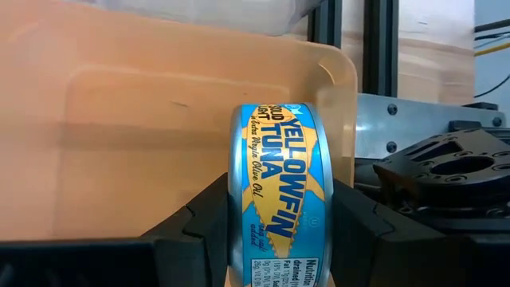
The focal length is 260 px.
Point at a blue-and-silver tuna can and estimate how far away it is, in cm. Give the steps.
Location: (278, 198)
Endpoints: (229, 195), (331, 195)
Size in pixels = 331 - 229 = 102 px
Physical size: about 3.3 cm
Distance from the camera = focal length * physical size / size in pixels = 260 * 3.3 / 102 = 8.4 cm
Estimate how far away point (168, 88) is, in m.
0.187
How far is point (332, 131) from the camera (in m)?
0.171
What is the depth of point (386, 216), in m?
0.067
